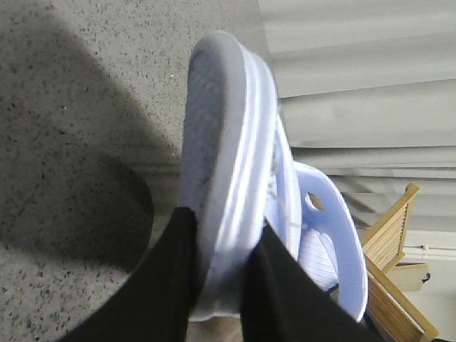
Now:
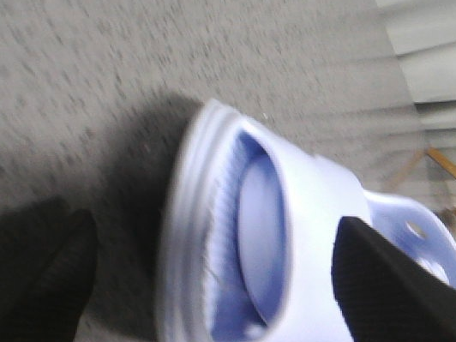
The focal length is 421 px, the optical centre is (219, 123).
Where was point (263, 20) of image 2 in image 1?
[181, 8]
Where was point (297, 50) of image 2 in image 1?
hidden
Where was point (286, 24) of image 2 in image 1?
[197, 21]
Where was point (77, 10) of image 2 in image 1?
out of view
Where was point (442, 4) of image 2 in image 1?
[317, 59]
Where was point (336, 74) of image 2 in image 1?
hidden
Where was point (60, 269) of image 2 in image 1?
on the gripper
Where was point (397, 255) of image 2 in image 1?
on the gripper
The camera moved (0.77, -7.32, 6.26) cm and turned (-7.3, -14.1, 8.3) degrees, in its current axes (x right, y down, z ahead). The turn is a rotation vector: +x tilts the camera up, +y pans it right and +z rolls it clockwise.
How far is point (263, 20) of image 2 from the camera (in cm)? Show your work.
In image 1: (181, 8)
Lens distortion: small
Without the rotation = (181, 8) rotated by (7.3, 14.1, -8.3) degrees = (264, -53)
Disparity in y = -53 - 20 = -73 px
Pixels from centre = -53 - 123 = -176 px
Depth = (focal length * move down - pixels from centre * move ahead) / disparity = (421 * (-7.32) - (-176) * 6.26) / (-73) = (-3081.72 - (-1101.76)) / (-73) = -1979.96 / (-73) = 27.1 cm
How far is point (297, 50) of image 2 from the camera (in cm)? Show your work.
In image 1: hidden, so can't triangulate
Depth: about 31.9 cm
